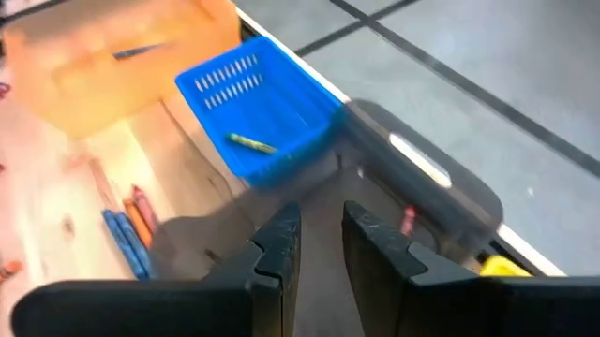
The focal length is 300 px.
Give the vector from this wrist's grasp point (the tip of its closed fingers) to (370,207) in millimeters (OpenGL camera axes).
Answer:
(55, -19, -168)

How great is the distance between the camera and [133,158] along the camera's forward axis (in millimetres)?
334

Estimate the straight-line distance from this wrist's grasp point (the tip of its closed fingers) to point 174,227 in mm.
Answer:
134

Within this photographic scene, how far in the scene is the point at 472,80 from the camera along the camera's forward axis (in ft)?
4.92

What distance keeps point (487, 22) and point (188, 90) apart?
1996 mm

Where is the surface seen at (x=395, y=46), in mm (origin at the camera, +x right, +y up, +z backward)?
(536, 669, -1693)

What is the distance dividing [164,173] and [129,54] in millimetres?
221

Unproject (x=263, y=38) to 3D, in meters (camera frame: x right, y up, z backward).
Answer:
(-0.039, 0.141, -0.337)

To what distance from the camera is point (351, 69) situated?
161.0 cm

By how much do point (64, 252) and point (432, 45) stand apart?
1.84 m

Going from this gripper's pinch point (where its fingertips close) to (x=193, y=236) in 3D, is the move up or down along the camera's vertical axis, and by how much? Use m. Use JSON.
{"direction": "down", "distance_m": 0.032}

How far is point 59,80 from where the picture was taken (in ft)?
1.38

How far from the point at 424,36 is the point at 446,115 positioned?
1.985 feet

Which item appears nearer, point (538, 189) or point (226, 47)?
point (226, 47)

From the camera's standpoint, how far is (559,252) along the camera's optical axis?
101.5 cm

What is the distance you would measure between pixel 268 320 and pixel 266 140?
0.29m

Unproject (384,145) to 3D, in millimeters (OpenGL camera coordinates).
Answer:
(70, 17, -250)

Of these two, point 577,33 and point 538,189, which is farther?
point 577,33

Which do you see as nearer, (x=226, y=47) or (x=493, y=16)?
(x=226, y=47)

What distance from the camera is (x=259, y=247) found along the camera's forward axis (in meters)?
0.07

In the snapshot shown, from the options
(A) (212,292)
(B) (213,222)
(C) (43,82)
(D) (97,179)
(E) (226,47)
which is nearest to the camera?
(A) (212,292)

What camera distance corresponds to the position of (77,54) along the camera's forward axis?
0.44 meters

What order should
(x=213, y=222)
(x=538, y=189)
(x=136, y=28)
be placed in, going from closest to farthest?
(x=213, y=222)
(x=136, y=28)
(x=538, y=189)

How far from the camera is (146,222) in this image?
0.28m

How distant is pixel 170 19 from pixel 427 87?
52.04 inches

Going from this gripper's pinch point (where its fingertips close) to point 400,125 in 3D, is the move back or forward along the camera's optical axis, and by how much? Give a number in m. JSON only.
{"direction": "forward", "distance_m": 0.122}

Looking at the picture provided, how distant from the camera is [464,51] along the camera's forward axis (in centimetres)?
162.4
